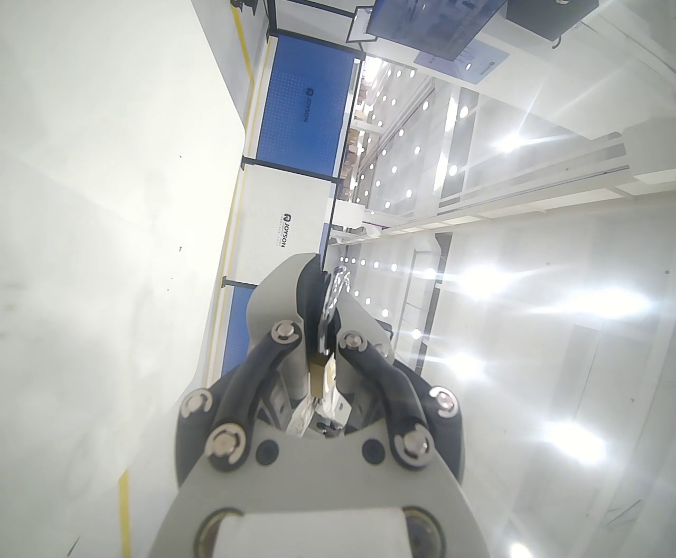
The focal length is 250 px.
- Tell me the distance from the viewpoint to the spot at pixel x=269, y=382. [m]
= 0.08
- Which is at less depth: the spot at pixel x=112, y=43 or the spot at pixel x=487, y=166?
= spot at pixel x=112, y=43
- Please determine how far apart the spot at pixel x=487, y=166 and the spot at pixel x=349, y=110 are. [m]
= 2.50
